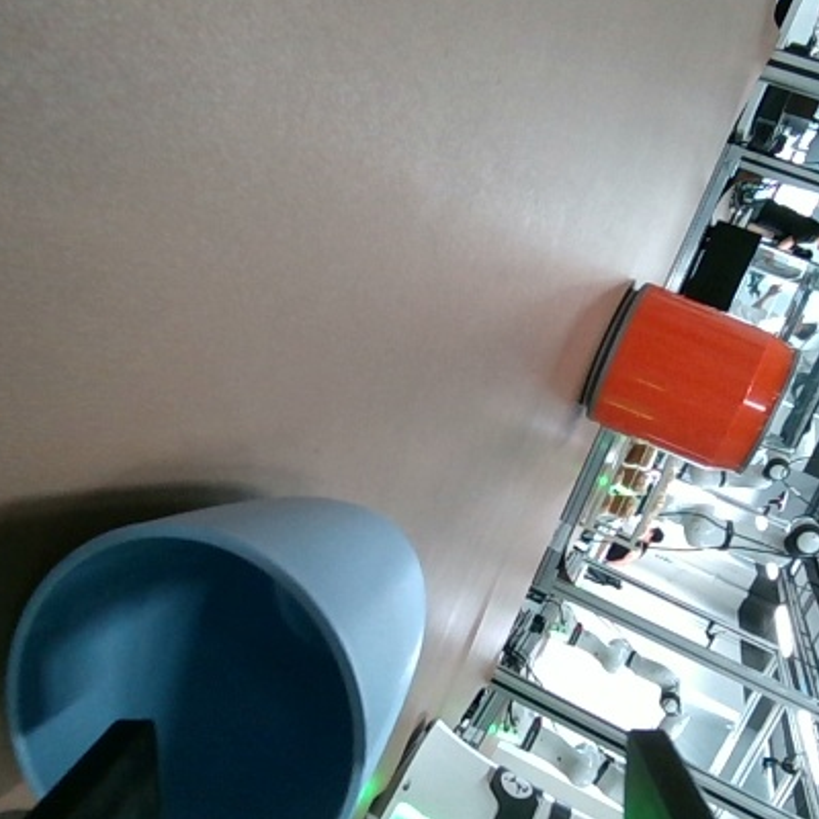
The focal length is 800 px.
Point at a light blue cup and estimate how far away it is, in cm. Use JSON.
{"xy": [256, 627], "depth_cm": 22.2}
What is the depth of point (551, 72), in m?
0.334
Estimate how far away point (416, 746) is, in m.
0.873
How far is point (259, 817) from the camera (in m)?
0.176
